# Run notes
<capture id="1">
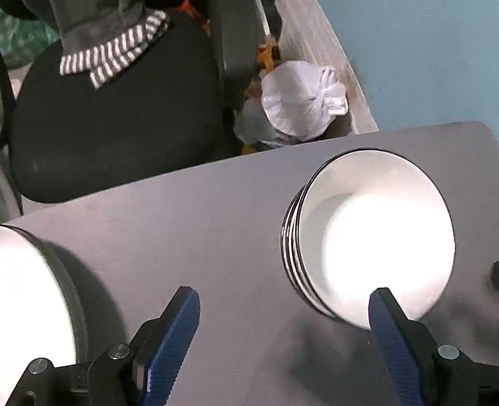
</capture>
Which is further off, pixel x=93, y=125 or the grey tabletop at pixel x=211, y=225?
I'd go with pixel x=93, y=125.
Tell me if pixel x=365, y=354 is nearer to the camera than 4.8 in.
no
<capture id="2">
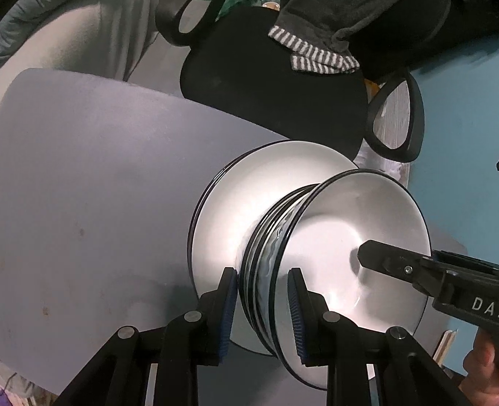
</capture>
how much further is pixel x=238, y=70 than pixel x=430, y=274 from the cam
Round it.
That's about 12 in.
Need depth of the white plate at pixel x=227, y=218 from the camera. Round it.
6 in or so.
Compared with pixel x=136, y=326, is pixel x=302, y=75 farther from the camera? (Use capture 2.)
yes
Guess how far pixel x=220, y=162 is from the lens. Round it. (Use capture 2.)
The camera is 7 in from pixel x=220, y=162.
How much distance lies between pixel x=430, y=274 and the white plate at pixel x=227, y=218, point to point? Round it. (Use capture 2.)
6 in
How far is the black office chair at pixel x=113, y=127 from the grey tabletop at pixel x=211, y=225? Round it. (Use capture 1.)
About 14 in, straight-line.
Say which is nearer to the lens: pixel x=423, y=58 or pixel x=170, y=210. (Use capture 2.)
Looks like pixel x=170, y=210.
